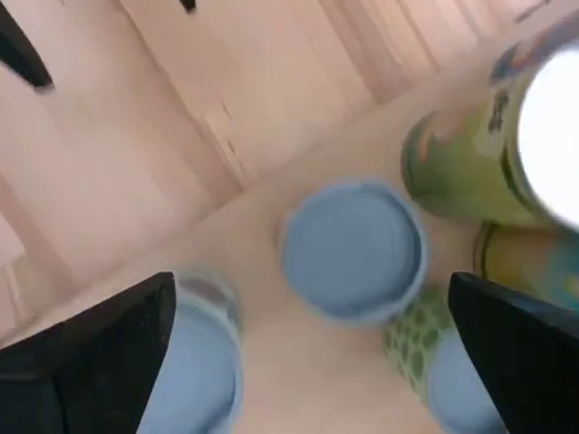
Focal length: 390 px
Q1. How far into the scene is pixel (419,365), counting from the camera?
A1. 183 millimeters

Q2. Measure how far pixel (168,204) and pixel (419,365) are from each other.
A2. 179 millimeters

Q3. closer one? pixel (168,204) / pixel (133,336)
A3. pixel (133,336)

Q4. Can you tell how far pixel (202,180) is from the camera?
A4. 261 millimeters

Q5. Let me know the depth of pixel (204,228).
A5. 219 millimeters

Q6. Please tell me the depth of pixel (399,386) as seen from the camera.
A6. 233 millimeters

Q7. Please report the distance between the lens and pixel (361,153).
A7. 227 millimeters

